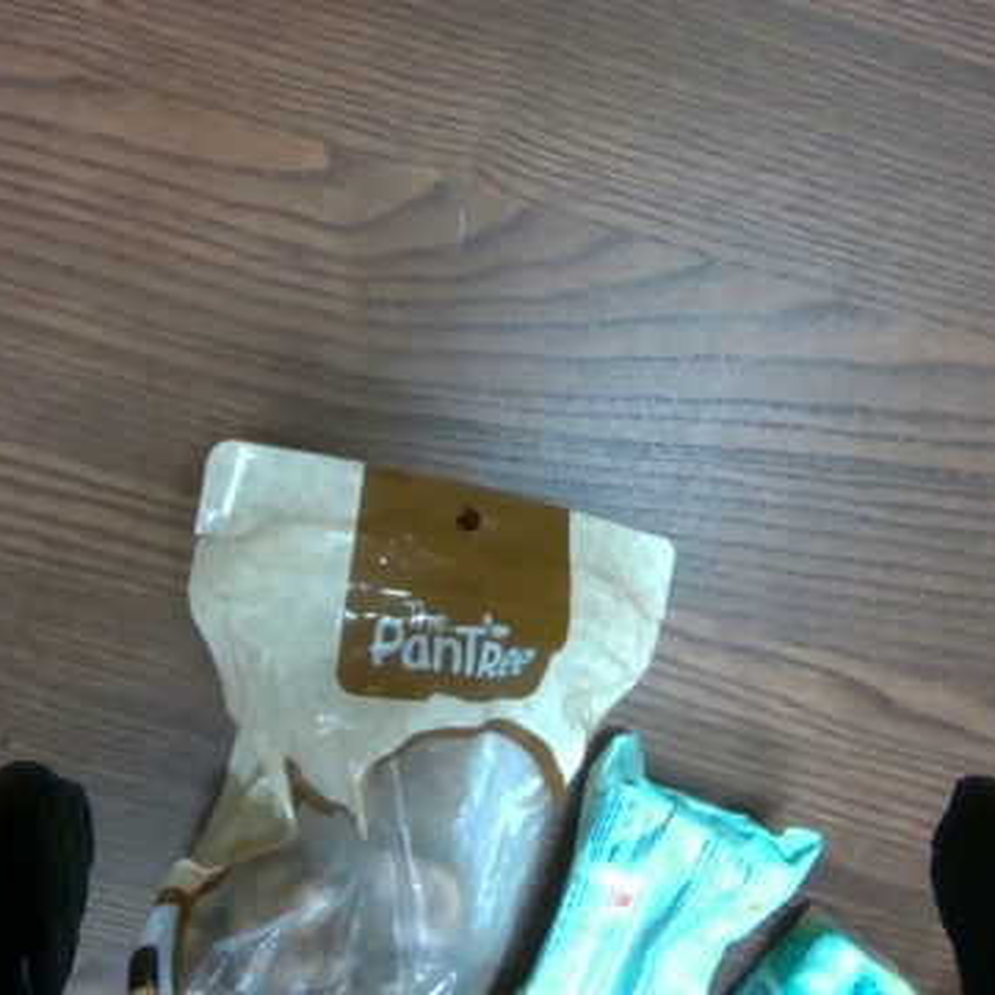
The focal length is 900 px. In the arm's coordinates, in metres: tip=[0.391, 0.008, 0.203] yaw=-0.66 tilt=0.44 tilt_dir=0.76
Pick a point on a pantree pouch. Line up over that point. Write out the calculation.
Pantree pouch: at (429, 612)
Where the gripper would land: (457, 609)
Error right in the image ≈ -0.007 m
Error up in the image ≈ -0.001 m
Image right, in the arm's axes = (cos(yaw), sin(yaw)) = (cos(-0.66), sin(-0.66)) = (0.790, -0.613)
Image up, in the arm's axes = (-sin(yaw), cos(yaw)) = (0.613, 0.790)
Move = error right · image right + error up · image up = -0.007 · (0.790, -0.613) + (-0.001) · (0.613, 0.790) = (-0.006, 0.004) m
Target = tip + move = (0.391, 0.008) + (-0.006, 0.004) = (0.385, 0.012) m
Length of the move = √((-0.006)² + 0.004²) = 0.007 m
Lined up before the move (within 0.02 m)? 0.007 < 0.02, so yes
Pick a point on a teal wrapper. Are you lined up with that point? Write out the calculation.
Teal wrapper: at (681, 874)
Where the gripper would land: (457, 609)
Error right in the image ≈ 0.071 m
Error up in the image ≈ -0.084 m
Image right, in the arm's axes = (cos(yaw), sin(yaw)) = (cos(-0.66), sin(-0.66)) = (0.790, -0.613)
Image up, in the arm's axes = (-sin(yaw), cos(yaw)) = (0.613, 0.790)
Move = error right · image right + error up · image up = 0.071 · (0.790, -0.613) + (-0.084) · (0.613, 0.790) = (0.005, -0.110) m
Target = tip + move = (0.391, 0.008) + (0.005, -0.110) = (0.396, -0.102) m
Length of the move = √(0.005² + (-0.110)²) = 0.110 m
Lined up (within 0.02 m)? 0.110 ≥ 0.02, so no
